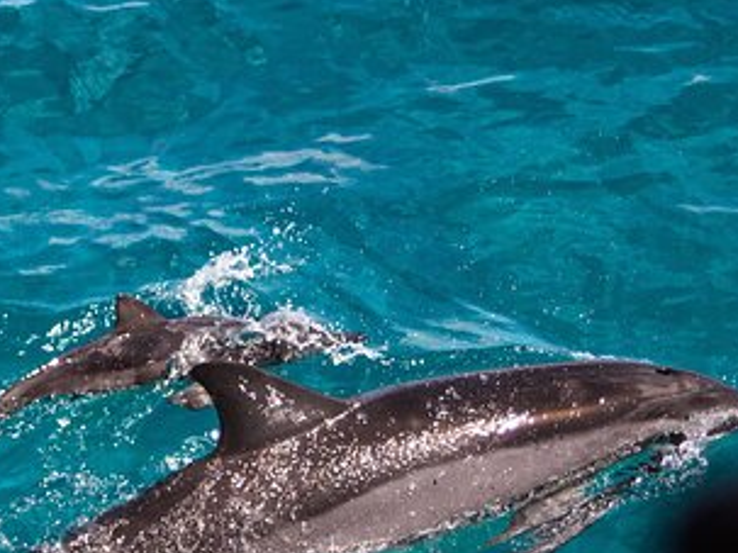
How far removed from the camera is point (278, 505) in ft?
27.2

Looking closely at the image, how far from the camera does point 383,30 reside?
14748 millimetres

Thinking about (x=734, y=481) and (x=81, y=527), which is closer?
(x=734, y=481)

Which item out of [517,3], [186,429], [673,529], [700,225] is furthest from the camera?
[517,3]

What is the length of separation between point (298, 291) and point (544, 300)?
1703 mm

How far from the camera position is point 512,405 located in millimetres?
8902

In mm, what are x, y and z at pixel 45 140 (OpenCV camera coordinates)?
(-2649, -1114, 13499)

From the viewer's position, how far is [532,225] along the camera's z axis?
11.8 m

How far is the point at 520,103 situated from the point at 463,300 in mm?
2860

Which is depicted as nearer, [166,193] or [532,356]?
[532,356]

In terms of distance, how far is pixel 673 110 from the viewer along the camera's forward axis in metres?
13.2

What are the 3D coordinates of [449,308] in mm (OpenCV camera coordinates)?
(537, 213, 11074)

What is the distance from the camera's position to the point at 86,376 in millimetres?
10081

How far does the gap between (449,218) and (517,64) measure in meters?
2.57

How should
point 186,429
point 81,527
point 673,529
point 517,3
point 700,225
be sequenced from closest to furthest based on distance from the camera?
point 673,529
point 81,527
point 186,429
point 700,225
point 517,3

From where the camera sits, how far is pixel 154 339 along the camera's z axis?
33.7ft

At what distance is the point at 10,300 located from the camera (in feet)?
36.8

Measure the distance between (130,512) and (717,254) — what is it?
4.90m

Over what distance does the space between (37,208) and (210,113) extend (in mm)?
1959

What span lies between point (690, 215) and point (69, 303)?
441cm

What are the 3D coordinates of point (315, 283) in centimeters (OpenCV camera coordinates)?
(-37, 5, 1147)

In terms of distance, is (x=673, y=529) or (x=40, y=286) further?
(x=40, y=286)

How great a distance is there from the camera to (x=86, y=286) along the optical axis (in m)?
11.5
